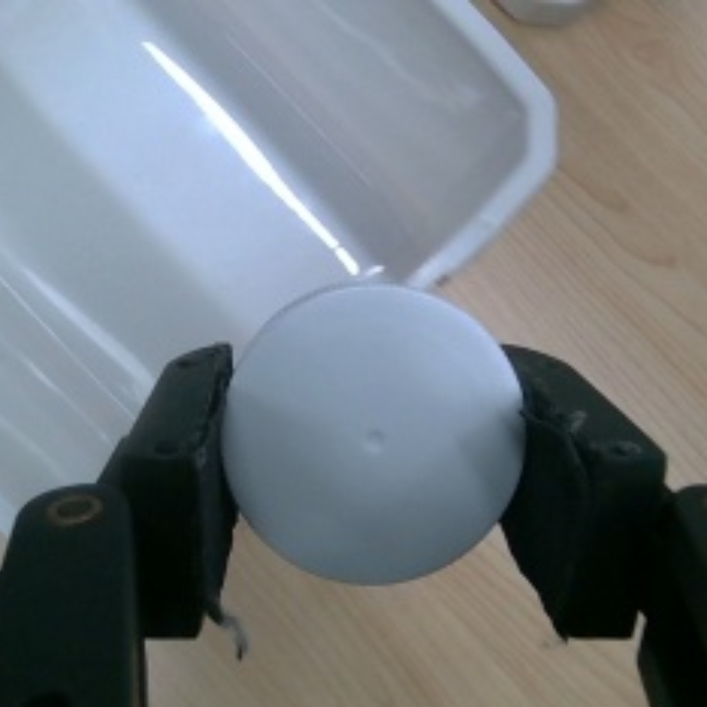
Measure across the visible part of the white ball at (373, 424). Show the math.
Real span ≈ 3.9 cm
Edge pixels: (373, 285), (373, 581)
Span in pixels = 581 − 285 = 296 px
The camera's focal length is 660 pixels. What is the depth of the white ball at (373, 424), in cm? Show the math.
Depth = focal length × real span / span in pixels = 660 × 3.9 / 296 = 8.7 cm
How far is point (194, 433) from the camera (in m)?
0.077
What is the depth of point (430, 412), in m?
0.085
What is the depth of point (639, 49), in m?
0.295
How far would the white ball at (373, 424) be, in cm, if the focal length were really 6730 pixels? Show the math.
Depth = focal length × real span / span in pixels = 6730 × 3.9 / 296 = 88.7 cm
